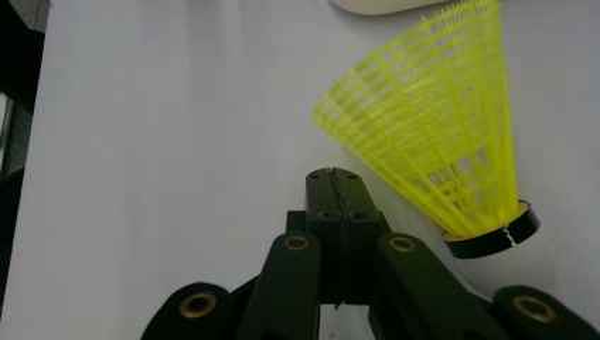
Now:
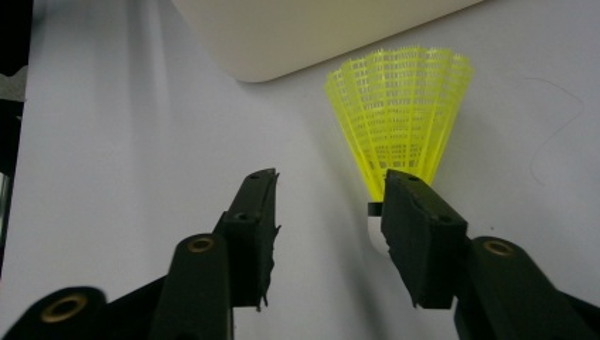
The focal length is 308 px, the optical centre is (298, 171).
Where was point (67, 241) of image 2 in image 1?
[98, 190]
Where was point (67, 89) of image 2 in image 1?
[102, 0]
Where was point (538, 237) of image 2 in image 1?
out of view
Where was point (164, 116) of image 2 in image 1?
[232, 47]
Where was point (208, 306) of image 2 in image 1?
on the gripper
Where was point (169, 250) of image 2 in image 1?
[236, 220]
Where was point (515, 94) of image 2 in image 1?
out of view
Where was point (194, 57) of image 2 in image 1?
out of view
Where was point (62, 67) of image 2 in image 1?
out of view
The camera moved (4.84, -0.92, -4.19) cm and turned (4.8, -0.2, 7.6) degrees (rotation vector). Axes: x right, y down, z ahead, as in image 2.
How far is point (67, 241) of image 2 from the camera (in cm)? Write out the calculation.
In image 1: (98, 190)
Lens distortion: small
Without the rotation = (98, 190) rotated by (-4.8, 0.2, -7.6) degrees = (103, 243)
Parallax in x = 103 - 67 = 36 px
Pixels from centre = 103 - 298 = -195 px
Depth = (focal length · move right - pixels from centre · move ahead) / parallax = (308 · 4.84 - (-195) · (-4.19)) / 36 = (1490.72 - 817.05) / 36 = 673.67 / 36 = 18.7 cm
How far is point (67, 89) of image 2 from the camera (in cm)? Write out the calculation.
In image 1: (102, 0)
Lens distortion: small
Without the rotation = (102, 0) rotated by (-4.8, 0.2, -7.6) degrees = (92, 58)
Parallax in y = 58 - 89 = -31 px
Pixels from centre = 58 - 171 = -113 px
Depth = (focal length · move down - pixels from centre · move ahead) / parallax = (308 · (-0.92) - (-113) · (-4.19)) / (-31) = (-283.36 - 473.47) / (-31) = -756.83 / (-31) = 24.4 cm
